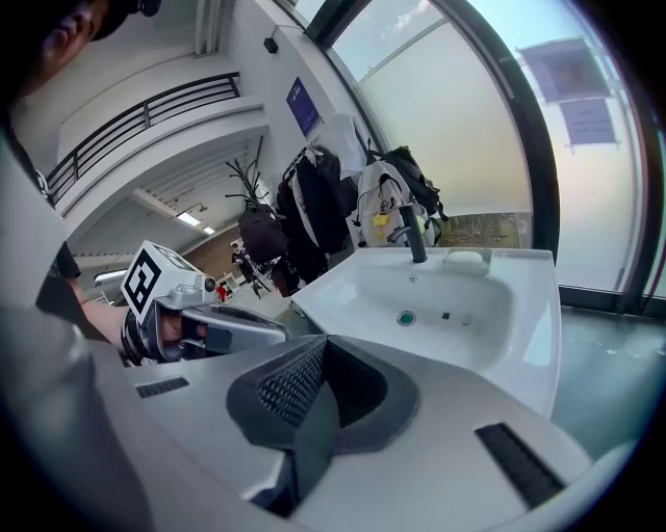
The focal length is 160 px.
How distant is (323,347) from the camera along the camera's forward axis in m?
0.10

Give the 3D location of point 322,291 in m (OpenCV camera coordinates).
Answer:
(-0.037, 0.110, 0.574)

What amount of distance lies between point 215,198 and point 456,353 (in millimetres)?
4450

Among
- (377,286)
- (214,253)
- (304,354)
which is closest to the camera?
(304,354)

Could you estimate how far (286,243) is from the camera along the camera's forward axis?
116.7 cm

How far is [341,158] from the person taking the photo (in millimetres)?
797

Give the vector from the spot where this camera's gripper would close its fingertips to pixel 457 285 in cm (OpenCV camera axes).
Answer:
(31.4, 0.4, 21.8)

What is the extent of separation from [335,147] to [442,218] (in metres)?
0.72

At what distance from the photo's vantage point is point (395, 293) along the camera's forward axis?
19.37 inches

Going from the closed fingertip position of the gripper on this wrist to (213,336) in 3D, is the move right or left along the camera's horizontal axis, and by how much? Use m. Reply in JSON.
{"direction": "left", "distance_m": 0.098}

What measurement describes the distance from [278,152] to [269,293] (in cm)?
302.0

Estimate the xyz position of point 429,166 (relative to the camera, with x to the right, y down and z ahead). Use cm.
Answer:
(67.6, -66.5, 89.4)

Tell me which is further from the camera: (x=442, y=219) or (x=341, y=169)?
(x=341, y=169)

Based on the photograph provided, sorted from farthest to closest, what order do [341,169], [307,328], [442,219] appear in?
[307,328]
[341,169]
[442,219]

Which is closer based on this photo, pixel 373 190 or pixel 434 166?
pixel 373 190

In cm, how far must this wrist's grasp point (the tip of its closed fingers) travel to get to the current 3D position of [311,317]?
35.7

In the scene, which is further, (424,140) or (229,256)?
(229,256)

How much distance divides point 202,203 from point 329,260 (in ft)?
11.39

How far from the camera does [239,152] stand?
2.22 metres

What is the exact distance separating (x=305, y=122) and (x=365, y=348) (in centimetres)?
162.3

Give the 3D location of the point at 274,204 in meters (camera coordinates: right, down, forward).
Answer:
(-0.529, -0.530, 1.344)

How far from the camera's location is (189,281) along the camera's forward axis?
0.481 feet

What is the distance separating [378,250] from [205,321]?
0.62 metres

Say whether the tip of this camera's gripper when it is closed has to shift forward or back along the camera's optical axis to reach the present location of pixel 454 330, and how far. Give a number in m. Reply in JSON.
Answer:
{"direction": "forward", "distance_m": 0.203}

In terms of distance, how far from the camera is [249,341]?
0.401ft

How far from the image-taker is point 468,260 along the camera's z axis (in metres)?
0.30

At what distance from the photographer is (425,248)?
471mm
